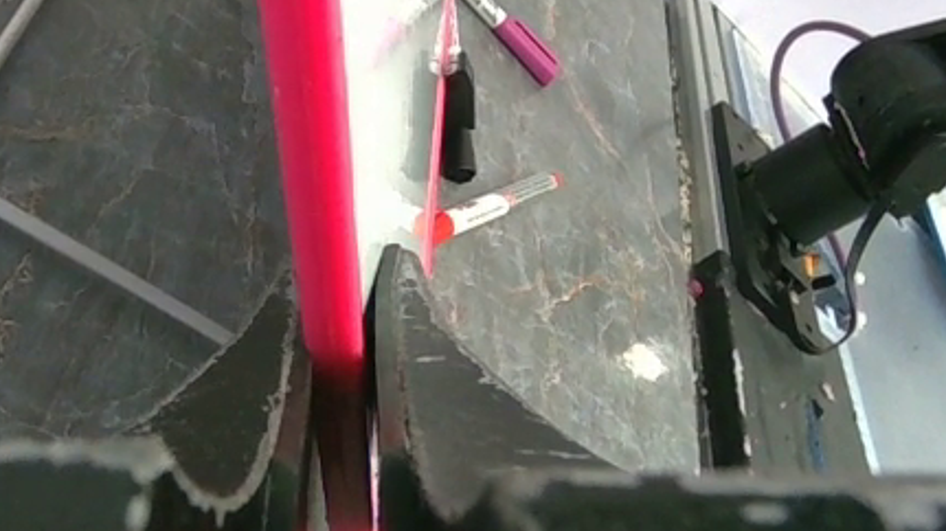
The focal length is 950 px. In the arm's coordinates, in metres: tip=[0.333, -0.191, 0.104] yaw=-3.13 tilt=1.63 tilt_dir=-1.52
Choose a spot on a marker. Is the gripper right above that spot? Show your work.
Marker: pixel (497, 202)
Spot straight below the gripper: (68, 491)
Gap right in the image ~ 0.151 m
Gap up in the image ~ 0.161 m
Image right, in the arm's axes = (cos(yaw), sin(yaw)) = (cos(-3.13), sin(-3.13)) = (-1.000, -0.012)
Image up, in the arm's axes = (-sin(yaw), cos(yaw)) = (0.012, -1.000)
Move = gap right * image right + gap up * image up = 0.151 * (-1.000, -0.012) + 0.161 * (0.012, -1.000) = (-0.149, -0.163) m
Goal = tip + move = (0.333, -0.191) + (-0.149, -0.163) = (0.184, -0.354) m
Distance to move = sqrt((-0.149)**2 + (-0.163)**2) = 0.221 m
Lined up (within 0.02 m)? 0.221 >= 0.02, so no
